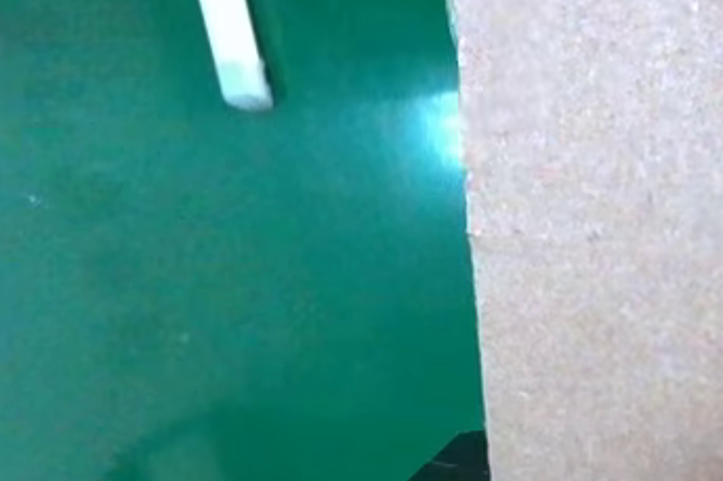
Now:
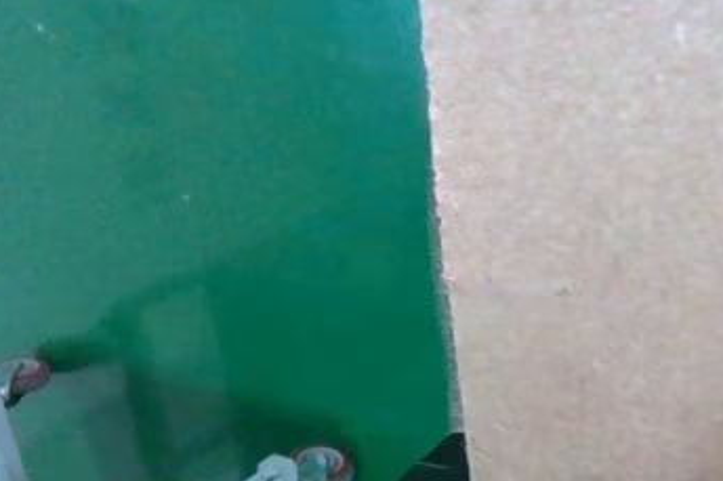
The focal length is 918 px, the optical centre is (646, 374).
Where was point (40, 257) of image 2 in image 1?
[45, 417]
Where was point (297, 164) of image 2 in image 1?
[287, 291]
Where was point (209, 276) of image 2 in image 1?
[211, 411]
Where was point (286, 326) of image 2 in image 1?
[292, 449]
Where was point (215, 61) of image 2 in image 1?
[200, 206]
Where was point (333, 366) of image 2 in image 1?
out of view
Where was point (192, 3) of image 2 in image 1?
[174, 155]
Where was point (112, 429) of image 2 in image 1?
out of view
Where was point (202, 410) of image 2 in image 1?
out of view
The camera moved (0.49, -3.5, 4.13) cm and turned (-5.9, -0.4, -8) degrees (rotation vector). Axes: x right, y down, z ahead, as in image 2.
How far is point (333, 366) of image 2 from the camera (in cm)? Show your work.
In image 1: out of view, so can't triangulate
Depth ≈ 146.6 cm
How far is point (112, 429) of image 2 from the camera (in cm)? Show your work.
In image 1: out of view, so can't triangulate
Depth ≈ 182.1 cm
